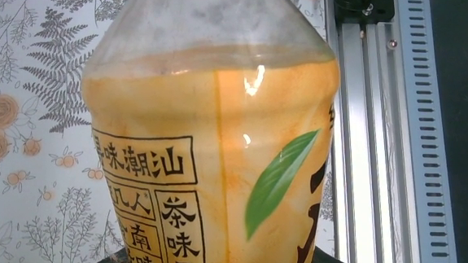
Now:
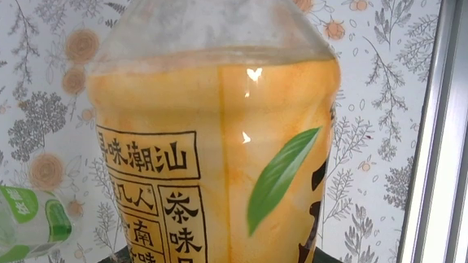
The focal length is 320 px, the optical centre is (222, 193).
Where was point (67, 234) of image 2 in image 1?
out of view
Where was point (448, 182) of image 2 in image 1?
[364, 189]
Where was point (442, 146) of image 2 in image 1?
[352, 158]
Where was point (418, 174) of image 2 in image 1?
[338, 186]
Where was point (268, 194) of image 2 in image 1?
moved
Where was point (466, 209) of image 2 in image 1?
[383, 210]
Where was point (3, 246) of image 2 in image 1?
out of view
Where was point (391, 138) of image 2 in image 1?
hidden
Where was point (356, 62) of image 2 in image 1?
hidden
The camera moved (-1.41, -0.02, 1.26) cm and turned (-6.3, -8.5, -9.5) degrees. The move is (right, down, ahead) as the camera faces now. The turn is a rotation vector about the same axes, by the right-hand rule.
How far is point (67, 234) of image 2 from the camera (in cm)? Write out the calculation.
Same point in image 1: out of view, so can't triangulate
Estimated depth ≈ 31.2 cm
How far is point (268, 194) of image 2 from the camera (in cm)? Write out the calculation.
Same point in image 1: it moved, so can't triangulate
Estimated depth ≈ 7.4 cm
